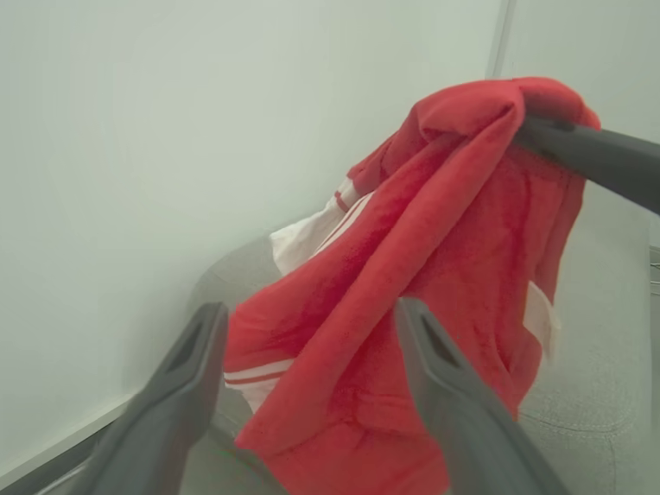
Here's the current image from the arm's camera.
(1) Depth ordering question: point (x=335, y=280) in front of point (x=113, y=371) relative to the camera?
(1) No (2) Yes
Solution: 2
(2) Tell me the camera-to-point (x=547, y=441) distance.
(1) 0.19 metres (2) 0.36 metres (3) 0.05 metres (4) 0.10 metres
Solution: 2
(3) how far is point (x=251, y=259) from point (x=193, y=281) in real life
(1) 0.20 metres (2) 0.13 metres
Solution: 1
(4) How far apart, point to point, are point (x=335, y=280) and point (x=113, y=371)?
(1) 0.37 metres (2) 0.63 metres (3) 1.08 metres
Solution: 2
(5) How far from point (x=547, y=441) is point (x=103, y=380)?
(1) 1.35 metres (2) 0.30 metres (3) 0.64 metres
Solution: 3
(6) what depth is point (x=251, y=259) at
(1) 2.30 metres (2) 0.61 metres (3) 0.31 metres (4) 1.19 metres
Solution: 2
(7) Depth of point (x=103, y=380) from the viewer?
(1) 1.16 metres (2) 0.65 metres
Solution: 2
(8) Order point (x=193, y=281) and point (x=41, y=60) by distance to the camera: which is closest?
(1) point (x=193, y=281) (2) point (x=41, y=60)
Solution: 2
